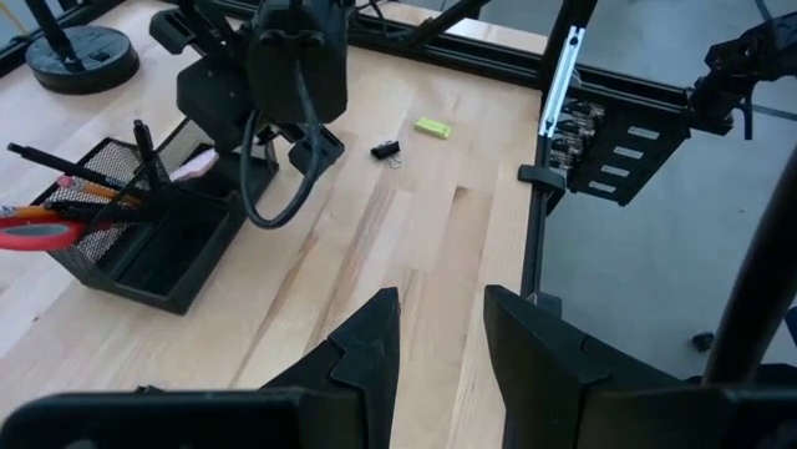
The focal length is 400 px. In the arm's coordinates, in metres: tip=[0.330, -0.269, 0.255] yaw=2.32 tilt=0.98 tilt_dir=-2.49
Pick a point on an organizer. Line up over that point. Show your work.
Organizer: pixel (145, 260)
Going straight down, the gripper lands at: (367, 445)
Gap right in the picture ≈ -0.224 m
Gap up in the picture ≈ 0.155 m
Picture right, in the arm's axes = (cos(yaw), sin(yaw)) = (cos(2.32), sin(2.32)) = (-0.681, 0.732)
Picture up, in the arm's axes = (-sin(yaw), cos(yaw)) = (-0.732, -0.681)
Move = gap right · picture right + gap up · picture up = -0.224 · (-0.681, 0.732) + 0.155 · (-0.732, -0.681) = (0.039, -0.270) m
New position = tip + move = (0.330, -0.269) + (0.039, -0.270) = (0.369, -0.539) m
Distance to move = √(0.039² + (-0.270)²) = 0.273 m
Lined up to begin with (within 0.02 m)? 0.273 ≥ 0.02, so no
